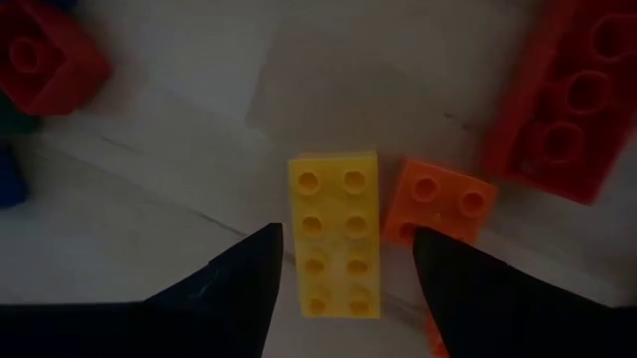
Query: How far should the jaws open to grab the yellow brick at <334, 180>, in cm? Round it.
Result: I'd estimate 3 cm.
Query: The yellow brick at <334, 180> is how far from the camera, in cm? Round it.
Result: I'd estimate 11 cm.
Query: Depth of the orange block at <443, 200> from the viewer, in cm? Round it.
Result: It's roughly 11 cm from the lens.
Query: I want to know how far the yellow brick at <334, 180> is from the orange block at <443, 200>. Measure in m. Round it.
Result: Around 0.04 m, point to point.
